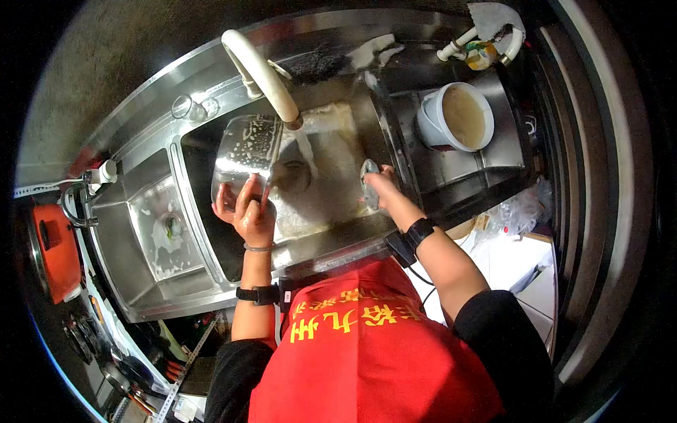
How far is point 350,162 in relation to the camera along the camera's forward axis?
754 millimetres

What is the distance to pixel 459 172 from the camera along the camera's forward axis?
832mm

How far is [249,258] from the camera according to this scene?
1.182 feet

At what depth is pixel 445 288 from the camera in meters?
0.323

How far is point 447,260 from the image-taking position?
0.339 m

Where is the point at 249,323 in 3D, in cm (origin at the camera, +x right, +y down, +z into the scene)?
(-16.6, 20.7, 31.1)

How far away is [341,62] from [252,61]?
364mm

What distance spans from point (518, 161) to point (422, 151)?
621 mm

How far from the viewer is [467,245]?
1563mm

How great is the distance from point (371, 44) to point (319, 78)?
16.7 cm

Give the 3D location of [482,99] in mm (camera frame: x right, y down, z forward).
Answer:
(527, -405, 630)

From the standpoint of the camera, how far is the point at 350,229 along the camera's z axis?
763 millimetres

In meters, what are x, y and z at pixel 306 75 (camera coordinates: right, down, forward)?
(-0.088, -0.305, 0.438)

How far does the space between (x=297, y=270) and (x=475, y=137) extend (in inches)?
29.07

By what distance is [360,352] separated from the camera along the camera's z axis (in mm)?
200

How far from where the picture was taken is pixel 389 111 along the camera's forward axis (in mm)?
507
